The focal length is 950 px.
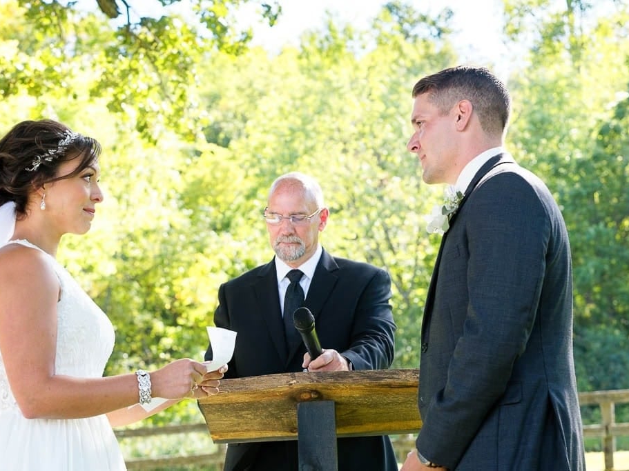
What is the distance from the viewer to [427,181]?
3.39m

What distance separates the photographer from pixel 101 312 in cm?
395

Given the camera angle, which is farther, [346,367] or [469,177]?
[346,367]

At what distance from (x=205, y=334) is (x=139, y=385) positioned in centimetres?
1710

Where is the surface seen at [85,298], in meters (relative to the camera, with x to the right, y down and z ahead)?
(-0.93, 0.26, 3.84)

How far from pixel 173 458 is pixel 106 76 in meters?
6.22

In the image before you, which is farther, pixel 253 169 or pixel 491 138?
pixel 253 169

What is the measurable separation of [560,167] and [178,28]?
50.9ft

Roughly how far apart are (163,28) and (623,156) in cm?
1621

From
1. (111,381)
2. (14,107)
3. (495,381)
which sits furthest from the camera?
(14,107)

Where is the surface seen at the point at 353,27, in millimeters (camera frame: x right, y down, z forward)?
(1002, -5407, 24722)

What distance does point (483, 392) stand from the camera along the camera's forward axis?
9.58 ft

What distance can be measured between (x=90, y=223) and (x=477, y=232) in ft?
5.49

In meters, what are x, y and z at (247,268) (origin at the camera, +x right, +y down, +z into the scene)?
(-1.31, 0.65, 18.65)

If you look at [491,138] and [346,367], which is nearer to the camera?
[491,138]

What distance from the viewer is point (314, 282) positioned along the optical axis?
4946 mm

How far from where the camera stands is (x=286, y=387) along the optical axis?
3249 millimetres

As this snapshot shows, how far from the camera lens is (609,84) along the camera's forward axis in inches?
1033

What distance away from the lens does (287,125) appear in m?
21.3

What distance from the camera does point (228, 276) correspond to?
1899 cm

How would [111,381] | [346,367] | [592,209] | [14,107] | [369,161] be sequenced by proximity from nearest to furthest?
[111,381]
[346,367]
[14,107]
[369,161]
[592,209]

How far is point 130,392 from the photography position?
136 inches

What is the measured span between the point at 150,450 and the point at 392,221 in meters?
6.55
